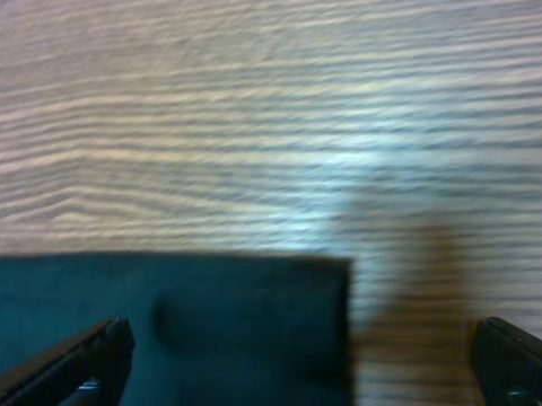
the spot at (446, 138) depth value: 10 centimetres.
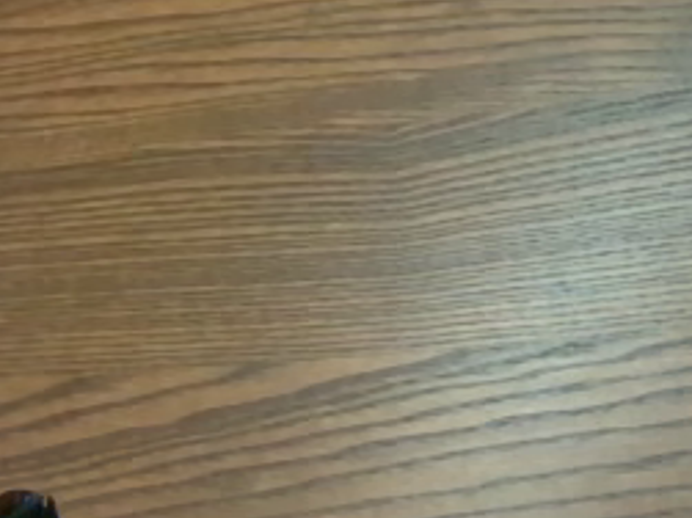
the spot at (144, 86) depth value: 40 centimetres.
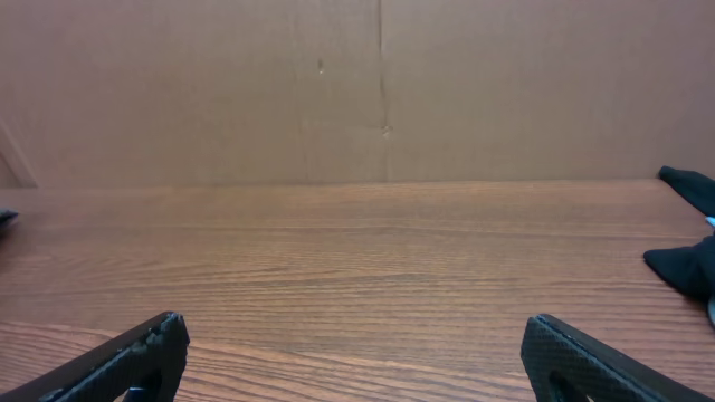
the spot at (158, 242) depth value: 54 centimetres.
